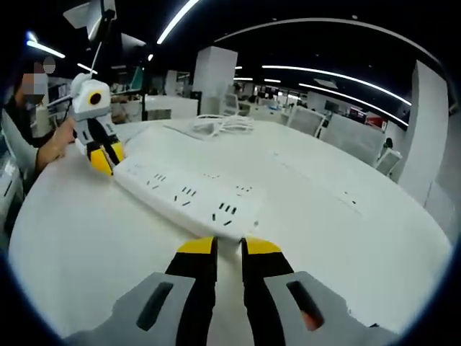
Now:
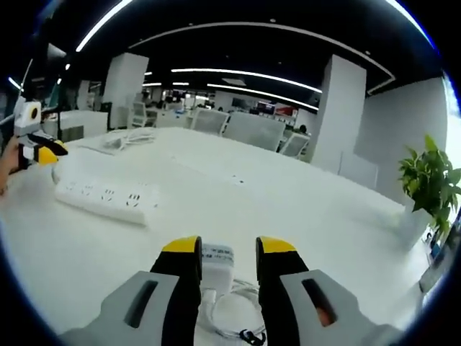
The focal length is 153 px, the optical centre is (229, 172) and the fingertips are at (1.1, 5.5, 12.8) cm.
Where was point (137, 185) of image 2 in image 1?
[233, 189]
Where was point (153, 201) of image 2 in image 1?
[254, 216]
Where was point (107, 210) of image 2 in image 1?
[179, 218]
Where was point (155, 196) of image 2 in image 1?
[257, 209]
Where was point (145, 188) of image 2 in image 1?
[246, 196]
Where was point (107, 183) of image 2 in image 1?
[188, 176]
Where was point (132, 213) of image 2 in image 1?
[220, 233]
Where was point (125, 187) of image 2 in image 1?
[215, 189]
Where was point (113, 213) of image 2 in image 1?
[188, 225]
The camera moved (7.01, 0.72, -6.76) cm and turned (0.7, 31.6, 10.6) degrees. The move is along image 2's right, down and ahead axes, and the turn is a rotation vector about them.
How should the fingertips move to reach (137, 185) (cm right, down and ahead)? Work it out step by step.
Match in image 1: (233, 189)
Lens distortion: too large to triangulate
Depth by eye ~ 22.2 cm
Right of the camera ~ -15.5 cm
Down from the camera ~ 2.2 cm
From the fingertips = (right, down, depth) - fingertips = (-15.5, 2.2, 22.2) - (1.1, 5.5, 12.8) = (-16.6, -3.3, 9.4) cm
If I closed now, would that point be between the fingertips? no
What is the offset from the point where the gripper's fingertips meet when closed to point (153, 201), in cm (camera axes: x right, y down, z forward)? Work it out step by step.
Match in image 1: (254, 216)
Lens distortion: too large to triangulate
Depth by eye ~ 22.6 cm
Right of the camera ~ -12.4 cm
Down from the camera ~ 4.7 cm
From the fingertips = (right, down, depth) - fingertips = (-12.4, 4.7, 22.6) - (1.1, 5.5, 12.8) = (-13.5, -0.8, 9.8) cm
If I closed now, would that point be between the fingertips? no
